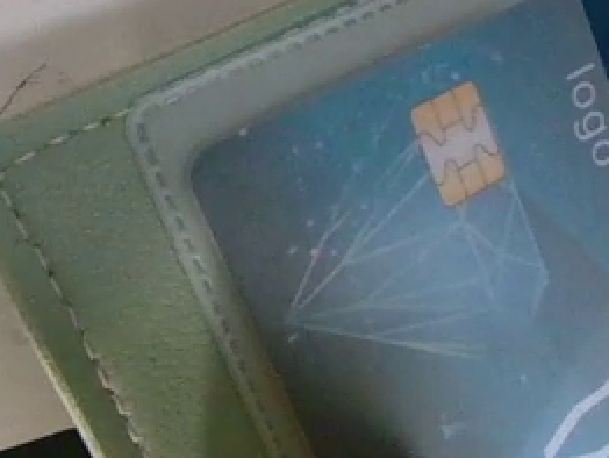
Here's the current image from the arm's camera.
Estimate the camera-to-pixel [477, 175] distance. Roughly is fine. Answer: Roughly 9 centimeters from the viewpoint.
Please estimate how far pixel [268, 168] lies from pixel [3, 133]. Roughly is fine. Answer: About 2 centimeters.
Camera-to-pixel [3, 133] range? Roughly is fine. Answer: Looks like 8 centimeters.
